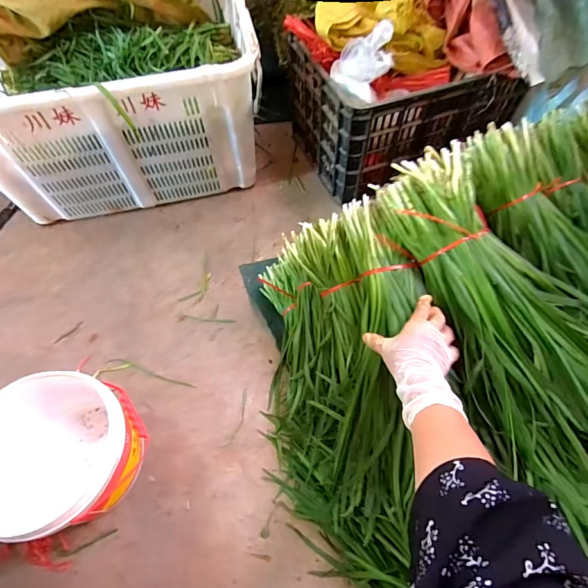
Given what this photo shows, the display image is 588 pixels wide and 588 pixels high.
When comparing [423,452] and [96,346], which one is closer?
[423,452]

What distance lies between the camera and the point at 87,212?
3.362 feet

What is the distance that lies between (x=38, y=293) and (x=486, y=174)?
1009mm

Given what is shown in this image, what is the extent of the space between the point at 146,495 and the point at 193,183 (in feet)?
2.432

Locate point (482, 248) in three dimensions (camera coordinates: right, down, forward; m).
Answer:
(0.258, -0.063, 0.521)

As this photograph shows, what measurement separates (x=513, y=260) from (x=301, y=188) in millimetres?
625

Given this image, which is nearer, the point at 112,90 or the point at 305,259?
the point at 305,259

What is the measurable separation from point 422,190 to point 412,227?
53 millimetres

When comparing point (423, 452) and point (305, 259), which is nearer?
point (423, 452)

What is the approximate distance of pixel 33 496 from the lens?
629 millimetres

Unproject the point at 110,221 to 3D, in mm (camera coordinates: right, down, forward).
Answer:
(-505, -199, 1046)

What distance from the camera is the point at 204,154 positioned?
92.6 cm

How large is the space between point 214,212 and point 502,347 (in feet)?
2.587

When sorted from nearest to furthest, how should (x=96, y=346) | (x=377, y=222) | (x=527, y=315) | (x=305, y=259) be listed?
(x=527, y=315) → (x=377, y=222) → (x=305, y=259) → (x=96, y=346)

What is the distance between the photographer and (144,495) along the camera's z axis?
693 millimetres

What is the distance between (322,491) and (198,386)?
32.6 centimetres

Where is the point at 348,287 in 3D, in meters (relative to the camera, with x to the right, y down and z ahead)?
(0.092, -0.010, 0.636)

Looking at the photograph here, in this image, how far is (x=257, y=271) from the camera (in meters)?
0.920

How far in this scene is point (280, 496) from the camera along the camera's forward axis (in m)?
0.689

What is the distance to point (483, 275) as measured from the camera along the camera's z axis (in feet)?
1.676

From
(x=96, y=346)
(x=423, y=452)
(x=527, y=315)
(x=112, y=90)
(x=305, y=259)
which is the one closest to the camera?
(x=423, y=452)

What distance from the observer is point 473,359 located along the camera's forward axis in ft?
1.709

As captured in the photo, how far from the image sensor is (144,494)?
69.4 cm
